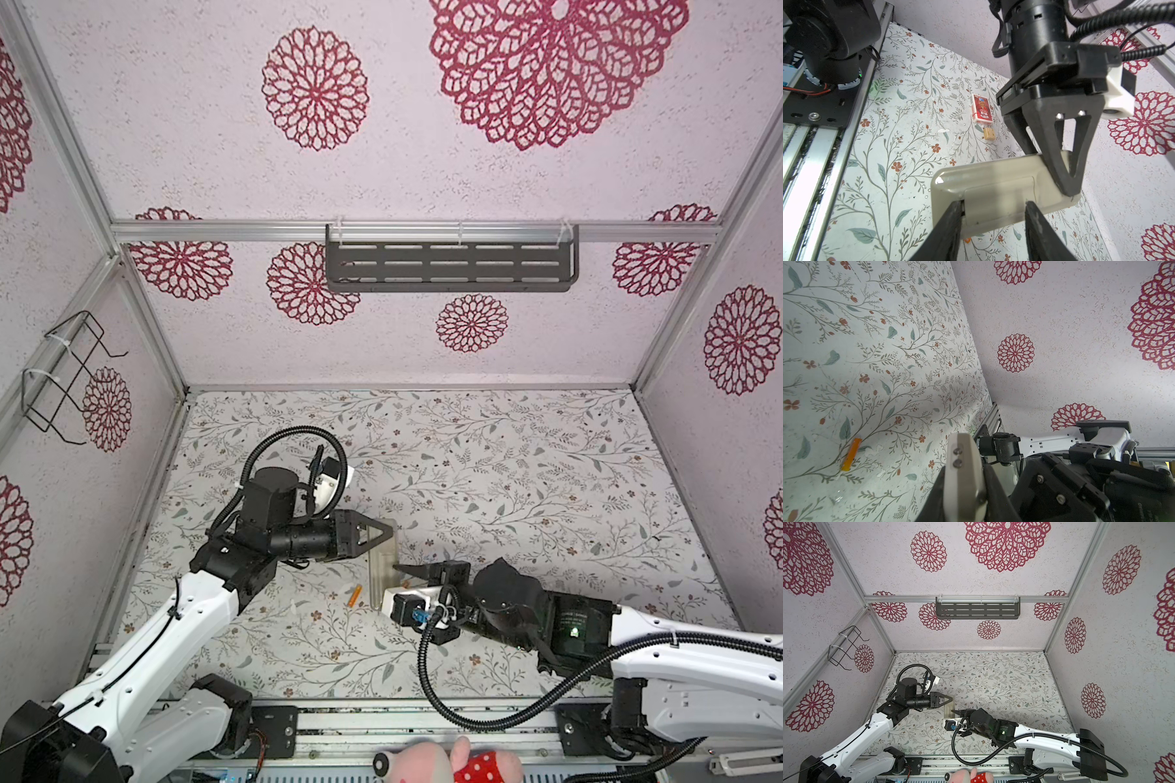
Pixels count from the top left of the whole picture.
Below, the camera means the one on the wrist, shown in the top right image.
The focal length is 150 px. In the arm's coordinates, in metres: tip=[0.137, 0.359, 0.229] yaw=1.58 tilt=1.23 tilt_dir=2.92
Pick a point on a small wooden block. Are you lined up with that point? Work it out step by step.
Small wooden block: pixel (988, 134)
Spot straight below the gripper: (981, 213)
Offset right in the image ≈ 0.118 m
Offset up in the image ≈ 0.227 m
Image right, in the arm's axes = (cos(yaw), sin(yaw)) = (cos(1.58), sin(1.58)) = (-0.009, 1.000)
Image up, in the arm's axes = (-sin(yaw), cos(yaw)) = (-1.000, -0.009)
Move = offset right × image right + offset up × image up = 0.118 × (-0.009, 1.000) + 0.227 × (-1.000, -0.009) = (-0.228, 0.116) m
Goal = tip + move = (0.137, 0.359) + (-0.228, 0.116) = (-0.091, 0.475) m
Length of the move = √((-0.228)² + 0.116²) = 0.256 m
Lined up (within 0.02 m)? 0.256 ≥ 0.02, so no
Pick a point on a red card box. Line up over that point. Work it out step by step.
Red card box: pixel (981, 109)
Spot straight below the gripper: (981, 213)
Offset right in the image ≈ 0.086 m
Offset up in the image ≈ 0.294 m
Image right, in the arm's axes = (cos(yaw), sin(yaw)) = (cos(1.58), sin(1.58)) = (-0.009, 1.000)
Image up, in the arm's axes = (-sin(yaw), cos(yaw)) = (-1.000, -0.009)
Move = offset right × image right + offset up × image up = 0.086 × (-0.009, 1.000) + 0.294 × (-1.000, -0.009) = (-0.295, 0.083) m
Goal = tip + move = (0.137, 0.359) + (-0.295, 0.083) = (-0.158, 0.442) m
Length of the move = √((-0.295)² + 0.083²) = 0.306 m
Lined up before the move (within 0.02 m)? 0.306 ≥ 0.02, so no
